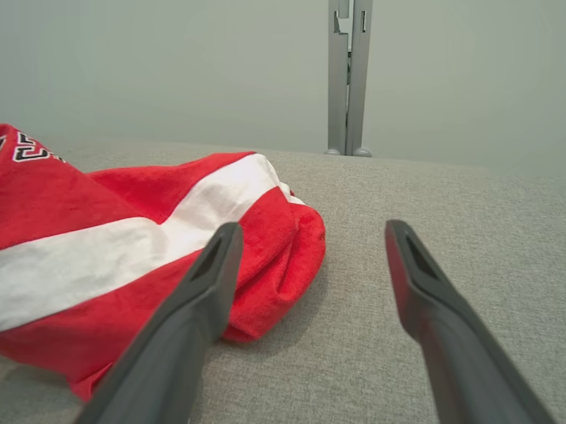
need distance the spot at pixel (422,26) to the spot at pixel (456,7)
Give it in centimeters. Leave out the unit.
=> 5.5
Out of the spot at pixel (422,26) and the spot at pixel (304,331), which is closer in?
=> spot at pixel (304,331)
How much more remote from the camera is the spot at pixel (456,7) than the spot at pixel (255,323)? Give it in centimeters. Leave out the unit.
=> 33.8
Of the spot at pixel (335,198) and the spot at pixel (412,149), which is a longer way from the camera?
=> spot at pixel (412,149)
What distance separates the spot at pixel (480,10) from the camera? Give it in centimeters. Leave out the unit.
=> 52.6
